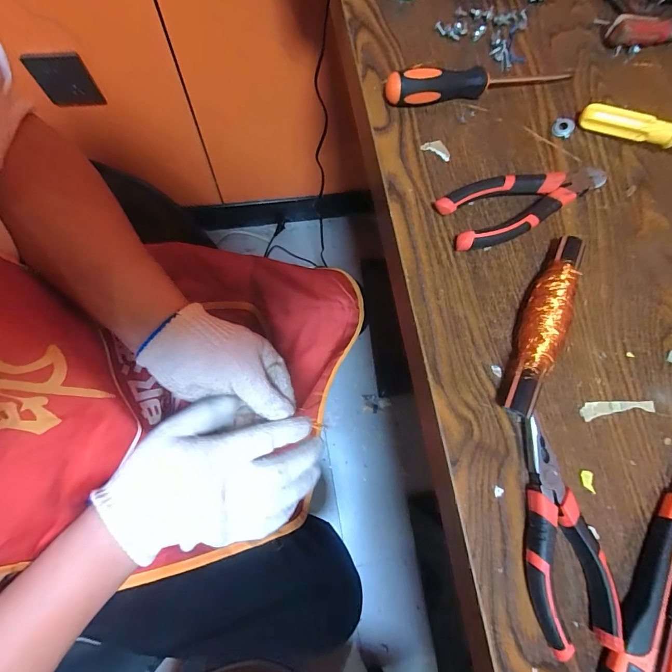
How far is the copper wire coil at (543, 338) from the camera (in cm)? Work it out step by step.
Edge pixels: (568, 235), (516, 415)
Actual size across the view ≈ 14.3 cm
Size in pixels = sqrt((568 - 516)^2 + (415 - 235)^2) = 187 px
Focal length ≈ 370 px
Depth = focal length * actual size / size in pixels = 370 * 14.3 / 187 = 28.3 cm
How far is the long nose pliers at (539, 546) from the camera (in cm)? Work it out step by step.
Edge pixels: (534, 415), (603, 645)
Actual size across the view ≈ 16.2 cm
Size in pixels = sqrt((603 - 534)^2 + (645 - 415)^2) = 240 px
Depth = focal length * actual size / size in pixels = 370 * 16.2 / 240 = 25.0 cm
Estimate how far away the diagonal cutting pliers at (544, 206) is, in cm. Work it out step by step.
Edge pixels: (442, 216), (589, 168)
Actual size across the view ≈ 13.1 cm
Size in pixels = sqrt((589 - 442)^2 + (216 - 168)^2) = 155 px
Depth = focal length * actual size / size in pixels = 370 * 13.1 / 155 = 31.3 cm
